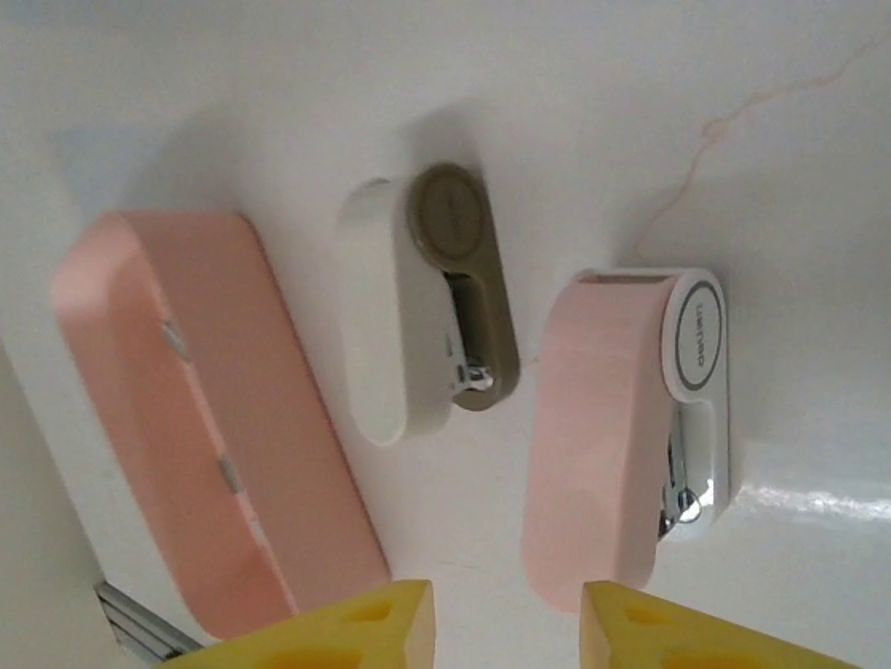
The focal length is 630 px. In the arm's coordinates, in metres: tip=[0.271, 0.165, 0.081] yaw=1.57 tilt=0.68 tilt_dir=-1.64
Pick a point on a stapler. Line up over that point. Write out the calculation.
Stapler: pixel (429, 343)
Spot straight below the gripper: (601, 524)
Error right in the image ≈ -0.057 m
Error up in the image ≈ 0.018 m
Image right, in the arm's axes = (cos(yaw), sin(yaw)) = (cos(1.57), sin(1.57)) = (0.001, 1.000)
Image up, in the arm's axes = (-sin(yaw), cos(yaw)) = (-1.000, 0.001)
Move = error right × image right + error up × image up = -0.057 × (0.001, 1.000) + 0.018 × (-1.000, 0.001) = (-0.018, -0.057) m
New position = tip + move = (0.271, 0.165) + (-0.018, -0.057) = (0.253, 0.108) m
Length of the move = √((-0.018)² + (-0.057)²) = 0.060 m
Lined up to begin with (within 0.02 m)? 0.060 ≥ 0.02, so no
